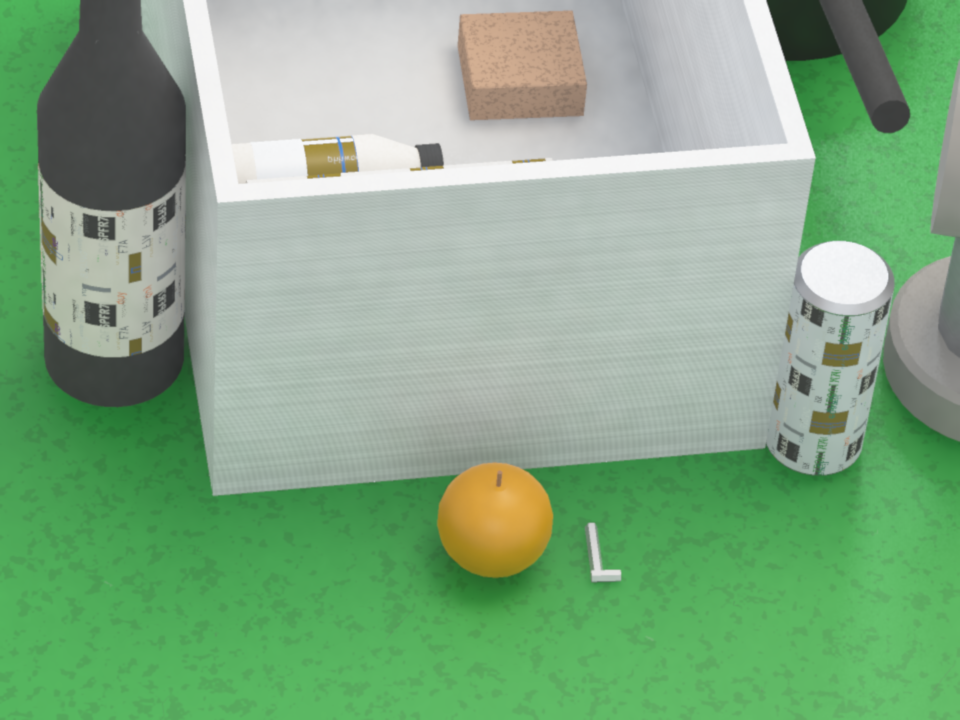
**The box at x=521, y=65 is how far from the camera (centimeters)? A rough figure will do. Write numbers in words.**
Two hundred twenty-seven centimetres

**From this vantage point, how far off is the hex key at x=597, y=559 (centimeters)? A rough figure will do. Write numbers in words.**
Two hundred five centimetres

**Please report the distance between the lens and the can at x=830, y=357. (Unit: centimeters) A rough figure will do. Write numbers in words.**
Two hundred three centimetres

**Estimate depth: the surface at x=711, y=572. (Unit: centimeters) A rough figure will do. Write numbers in words.**
Two hundred six centimetres

**Give me the depth of the surface at x=283, y=456. (Unit: centimeters) A rough figure will do. Write numbers in words.**
Two hundred six centimetres

**In three-dimensional space, how far apart are the surface at x=946, y=372 and the can at x=830, y=357 (centimeters)? A rough figure will do. Write numbers in words.**
Eleven centimetres

